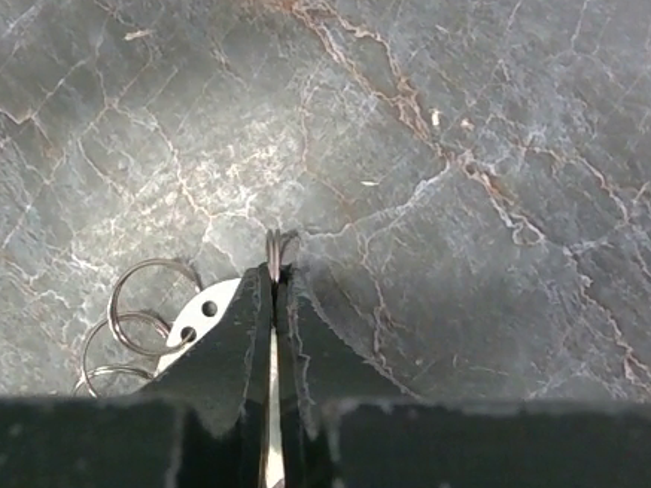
The scene depth at point x=134, y=164 is 16.2 cm.
Measured from the camera, point x=416, y=48 is 15.2 cm away.
From the viewpoint of this photo, point x=362, y=329 is 15.7 cm away.
Relative to the camera, point x=520, y=194 sits at a depth of 15.1 cm.
